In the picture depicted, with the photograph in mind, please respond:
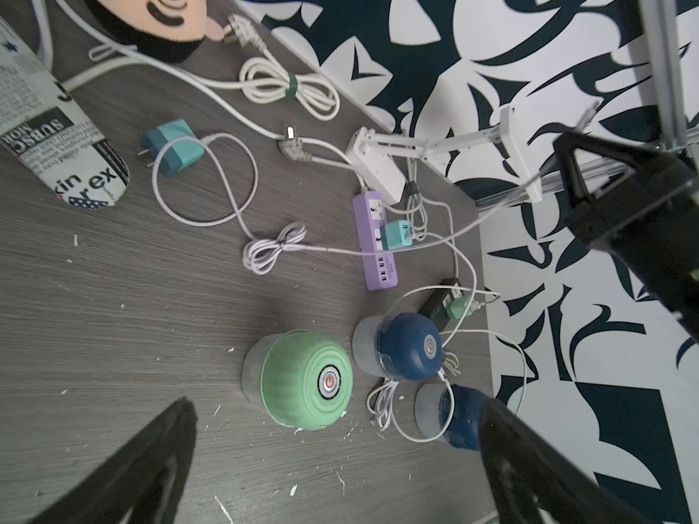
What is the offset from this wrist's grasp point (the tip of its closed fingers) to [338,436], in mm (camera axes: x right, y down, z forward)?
(-10, 180, 318)

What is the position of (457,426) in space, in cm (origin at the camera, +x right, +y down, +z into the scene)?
(16.6, 23.9, 47.7)

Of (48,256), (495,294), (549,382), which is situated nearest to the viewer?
(48,256)

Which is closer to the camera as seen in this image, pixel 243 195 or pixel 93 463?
pixel 93 463

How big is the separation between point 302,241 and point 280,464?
0.27m

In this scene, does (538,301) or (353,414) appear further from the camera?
(538,301)

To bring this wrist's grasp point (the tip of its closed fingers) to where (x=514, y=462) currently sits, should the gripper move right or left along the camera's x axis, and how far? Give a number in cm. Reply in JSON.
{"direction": "right", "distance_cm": 5.0}

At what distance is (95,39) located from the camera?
0.27 m

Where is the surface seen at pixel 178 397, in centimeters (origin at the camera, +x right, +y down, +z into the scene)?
(-17.0, 12.6, 28.4)

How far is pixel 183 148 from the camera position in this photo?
29.1cm

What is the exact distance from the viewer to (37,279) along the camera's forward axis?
22.4 centimetres

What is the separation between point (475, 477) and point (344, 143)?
682 mm

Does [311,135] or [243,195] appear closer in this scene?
[243,195]

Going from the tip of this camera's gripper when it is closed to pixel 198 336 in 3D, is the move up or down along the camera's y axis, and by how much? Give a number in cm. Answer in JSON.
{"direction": "down", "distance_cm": 2.7}

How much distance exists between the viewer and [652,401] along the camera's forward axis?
0.64 m

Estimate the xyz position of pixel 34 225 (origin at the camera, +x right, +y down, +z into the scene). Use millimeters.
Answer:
(-264, -29, 227)

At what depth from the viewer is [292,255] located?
40.9 cm

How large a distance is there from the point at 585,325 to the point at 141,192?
0.92 meters

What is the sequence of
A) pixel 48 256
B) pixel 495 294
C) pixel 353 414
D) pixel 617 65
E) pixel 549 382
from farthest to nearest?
1. pixel 495 294
2. pixel 549 382
3. pixel 617 65
4. pixel 353 414
5. pixel 48 256

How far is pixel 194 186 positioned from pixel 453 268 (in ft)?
2.00

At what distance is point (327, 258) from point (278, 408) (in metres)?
0.23

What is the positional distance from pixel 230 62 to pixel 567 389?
928mm

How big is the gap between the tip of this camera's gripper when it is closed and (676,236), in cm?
24.2

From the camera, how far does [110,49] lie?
0.28 m

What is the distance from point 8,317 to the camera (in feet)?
0.69

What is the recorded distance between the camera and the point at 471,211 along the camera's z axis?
0.87 meters

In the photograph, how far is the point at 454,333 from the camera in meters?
0.69
